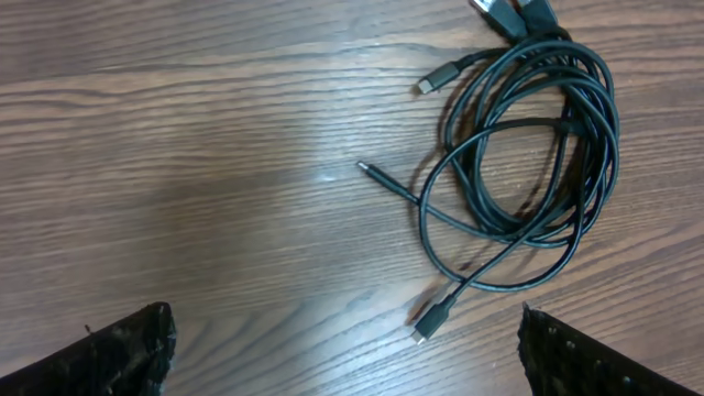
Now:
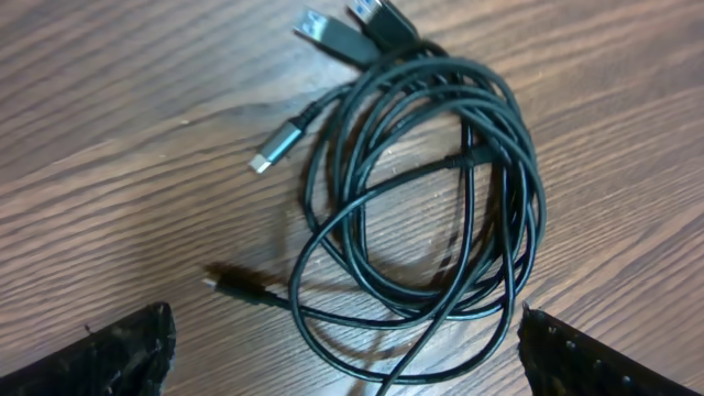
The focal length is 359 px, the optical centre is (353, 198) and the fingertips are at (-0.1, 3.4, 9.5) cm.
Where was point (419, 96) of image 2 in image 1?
[543, 70]
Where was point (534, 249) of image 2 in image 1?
[600, 207]
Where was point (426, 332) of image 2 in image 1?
[502, 252]
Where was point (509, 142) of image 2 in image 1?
[601, 117]
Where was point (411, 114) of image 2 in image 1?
[533, 83]
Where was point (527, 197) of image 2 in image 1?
[605, 166]
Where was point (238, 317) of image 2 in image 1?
[367, 203]
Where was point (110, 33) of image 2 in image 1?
out of view
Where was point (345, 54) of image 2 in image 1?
[503, 27]
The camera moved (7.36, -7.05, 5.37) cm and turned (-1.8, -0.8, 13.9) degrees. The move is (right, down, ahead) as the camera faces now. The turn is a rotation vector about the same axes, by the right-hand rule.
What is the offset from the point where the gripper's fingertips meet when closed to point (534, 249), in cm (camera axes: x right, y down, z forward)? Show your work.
Same point in image 1: (600, 207)
Lens distortion: small
Without the rotation = (600, 207) rotated by (1.8, 0.8, -13.9) degrees = (601, 135)
Shift in y = 135 - 249 = -114 px
Pixels from centre = 135 - 198 = -63 px
Depth = (focal length * move down - pixels from centre * move ahead) / shift = (359 * (-7.05) - (-63) * 5.37) / (-114) = (-2530.95 - (-338.31)) / (-114) = -2192.64 / (-114) = 19.2 cm
Right of the camera = (x - centre x) * depth / focal length = (534 - 353) * 19.2 / 359 = 9.7 cm
Down from the camera = (y - centre y) * depth / focal length = (249 - 198) * 19.2 / 359 = 2.7 cm
Offset = (right, down, depth) - fingertips = (9.7, 2.7, 19.2) - (-0.1, 3.4, 9.5) = (9.8, -0.7, 9.7) cm
Would closing now pinch that exact spot? no
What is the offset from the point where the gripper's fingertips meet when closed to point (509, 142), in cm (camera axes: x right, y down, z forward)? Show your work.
Same point in image 1: (601, 117)
Lens distortion: small
Without the rotation = (601, 117) rotated by (1.8, 0.8, -13.9) degrees = (582, 45)
Shift in y = 45 - 142 = -97 px
Pixels from centre = 45 - 198 = -153 px
Depth = (focal length * move down - pixels from centre * move ahead) / shift = (359 * (-7.05) - (-153) * 5.37) / (-97) = (-2530.95 - (-821.61)) / (-97) = -1709.34 / (-97) = 17.6 cm
Right of the camera = (x - centre x) * depth / focal length = (509 - 353) * 17.6 / 359 = 7.6 cm
Down from the camera = (y - centre y) * depth / focal length = (142 - 198) * 17.6 / 359 = -2.7 cm
Offset = (right, down, depth) - fingertips = (7.6, -2.7, 17.6) - (-0.1, 3.4, 9.5) = (7.7, -6.1, 8.1) cm
Would closing now pinch that exact spot? no
